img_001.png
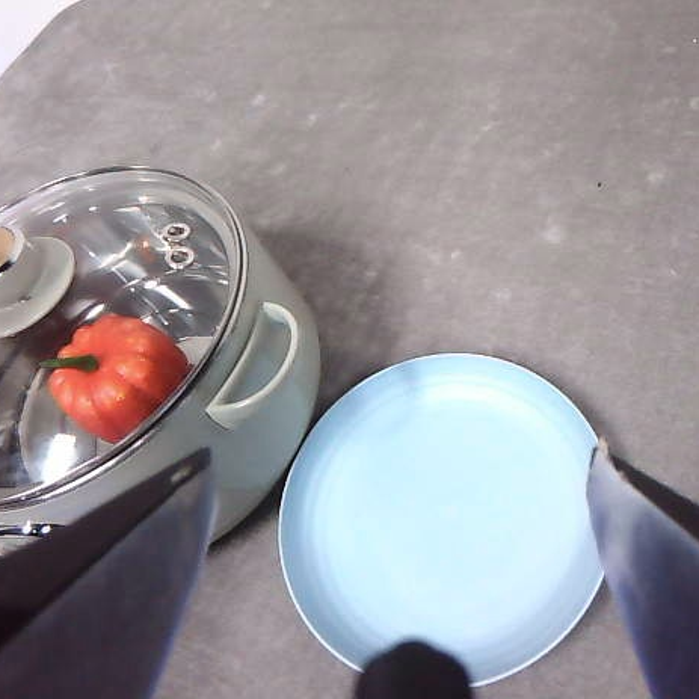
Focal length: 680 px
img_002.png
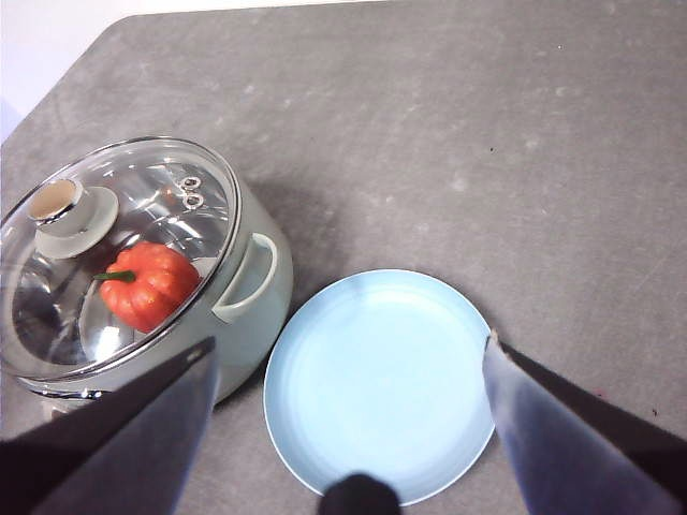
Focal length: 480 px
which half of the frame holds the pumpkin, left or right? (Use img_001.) left
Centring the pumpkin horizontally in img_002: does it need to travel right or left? right
